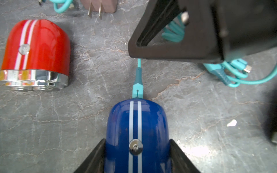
How distant is the teal plug located at 137,89 from the red shaver located at 35,50? Somewhere around 102 mm.
How far back from the lens is the teal plug located at 137,89? Close to 99 mm.
How far is point 237,114 from point 118,40? They're about 164 mm apart.
What's the distance to the red shaver located at 35,50 from the camera position? It's roughly 90 mm from the lens.
Could you estimate how much farther point 58,153 is from the camera than point 98,153? Point 58,153 is 43 mm farther back.
More than 200 mm between the camera and point 108,101? Reply YES or NO. NO
Quick one: depth of point 68,149? It's 111 mm away.
